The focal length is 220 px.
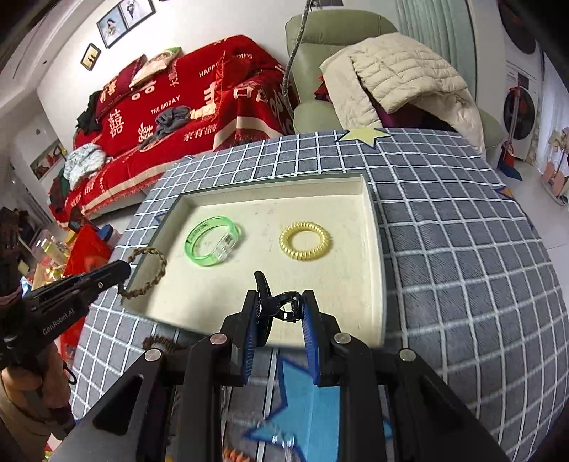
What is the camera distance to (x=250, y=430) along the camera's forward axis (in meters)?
0.138

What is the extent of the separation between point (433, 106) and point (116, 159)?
83.99 inches

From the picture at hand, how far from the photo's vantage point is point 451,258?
0.614 feet

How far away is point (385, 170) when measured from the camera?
30.4cm

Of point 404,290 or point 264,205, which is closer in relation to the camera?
point 404,290

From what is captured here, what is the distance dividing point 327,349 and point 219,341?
0.039m

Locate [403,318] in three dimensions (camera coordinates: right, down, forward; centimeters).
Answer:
(11.6, 7.0, 17.0)

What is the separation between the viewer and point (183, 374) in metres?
0.060

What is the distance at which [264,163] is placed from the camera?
1.298ft

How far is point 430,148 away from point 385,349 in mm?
380

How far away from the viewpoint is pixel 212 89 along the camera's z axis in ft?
3.977

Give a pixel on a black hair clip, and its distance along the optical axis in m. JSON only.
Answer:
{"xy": [280, 302], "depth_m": 0.117}

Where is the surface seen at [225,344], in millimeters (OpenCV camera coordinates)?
(-19, 37, 72)

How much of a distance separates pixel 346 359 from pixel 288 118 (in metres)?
1.155

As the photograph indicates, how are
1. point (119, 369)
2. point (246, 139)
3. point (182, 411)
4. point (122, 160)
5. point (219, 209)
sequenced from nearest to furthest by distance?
1. point (182, 411)
2. point (119, 369)
3. point (219, 209)
4. point (246, 139)
5. point (122, 160)

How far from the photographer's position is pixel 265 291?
0.130 metres

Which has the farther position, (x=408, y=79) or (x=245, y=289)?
(x=408, y=79)

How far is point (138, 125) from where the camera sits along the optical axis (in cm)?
138.7

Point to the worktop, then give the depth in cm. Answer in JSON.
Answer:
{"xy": [462, 248], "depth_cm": 19.0}
